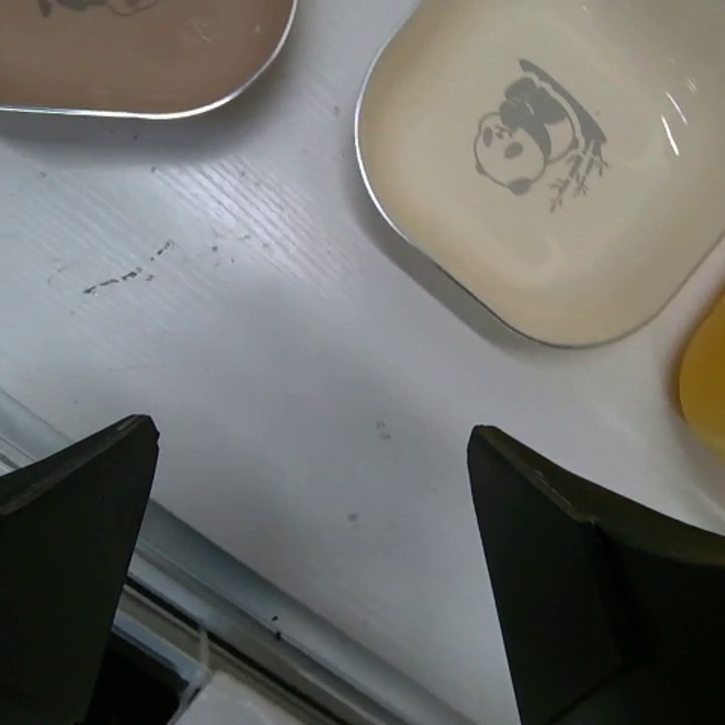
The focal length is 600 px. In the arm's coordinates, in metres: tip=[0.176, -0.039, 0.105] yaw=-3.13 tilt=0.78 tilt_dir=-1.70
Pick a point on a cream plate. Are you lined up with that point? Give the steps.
Cream plate: pixel (574, 153)
Where the gripper would land if lowered straight down: (284, 381)
Error right in the picture: about 0.122 m
Error up in the picture: about 0.097 m
Picture right, in the arm's axes = (cos(yaw), sin(yaw)) = (cos(-3.13), sin(-3.13)) = (-1.000, -0.012)
Picture up, in the arm's axes = (-sin(yaw), cos(yaw)) = (0.012, -1.000)
Move = error right * picture right + error up * picture up = 0.122 * (-1.000, -0.012) + 0.097 * (0.012, -1.000) = (-0.121, -0.098) m
Goal = tip + move = (0.176, -0.039) + (-0.121, -0.098) = (0.055, -0.137) m
Length of the move = sqrt((-0.121)^2 + (-0.098)^2) = 0.156 m
Lined up (within 0.02 m)? 0.156 >= 0.02, so no
